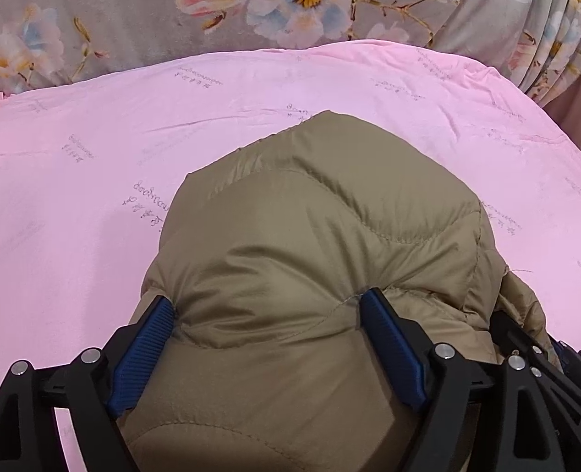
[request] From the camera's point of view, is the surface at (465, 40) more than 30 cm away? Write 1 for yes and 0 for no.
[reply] 1
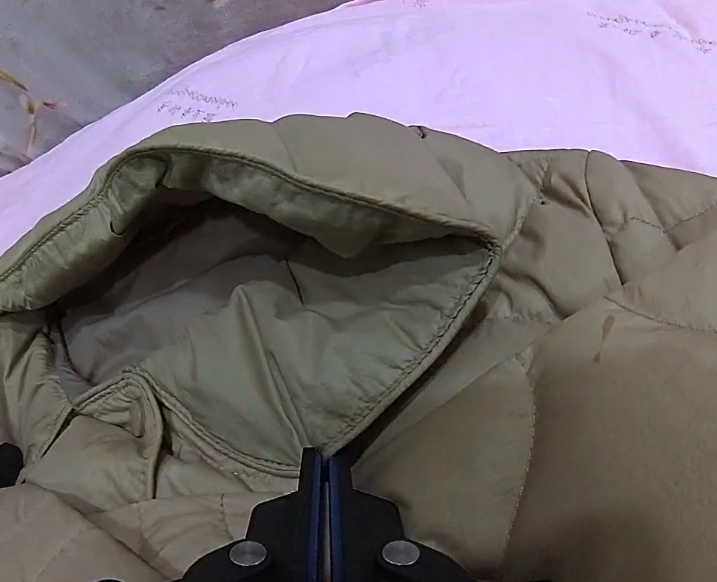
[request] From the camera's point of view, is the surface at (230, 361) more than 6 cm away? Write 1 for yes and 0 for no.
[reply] 1
